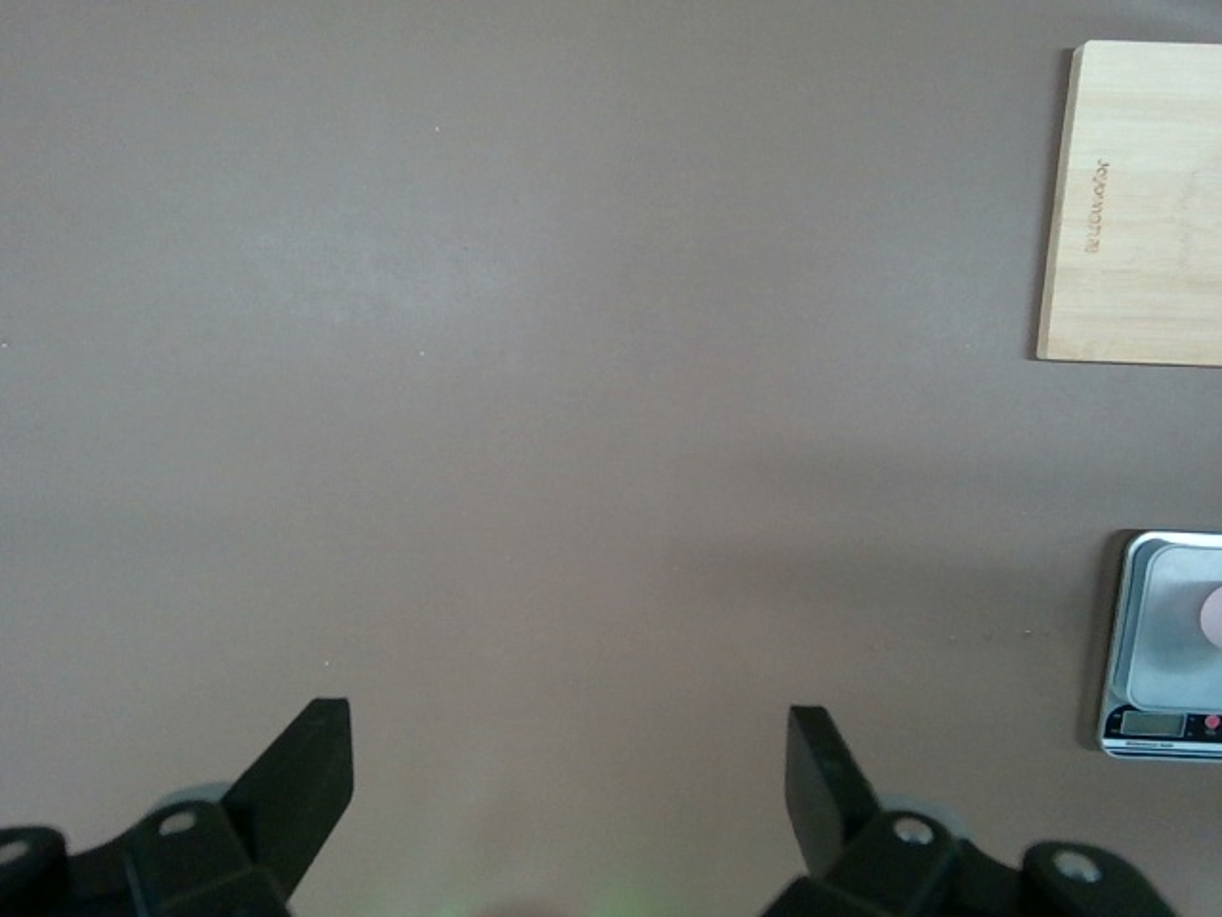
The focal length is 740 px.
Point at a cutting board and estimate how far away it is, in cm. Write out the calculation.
Pixel: (1135, 247)
Endpoints: (1129, 362), (1140, 43)
Size in the image = sqrt((1140 - 1129)**2 + (362 - 43)**2) = 319 px
Actual size ~ 24.3 cm
Distance from the camera = focal length * actual size / size in the image = 740 * 24.3 / 319 = 56.4 cm
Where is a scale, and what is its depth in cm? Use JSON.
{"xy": [1165, 663], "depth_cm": 61.1}
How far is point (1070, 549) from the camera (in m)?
0.633
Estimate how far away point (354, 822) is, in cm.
67.0
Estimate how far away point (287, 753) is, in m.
0.125
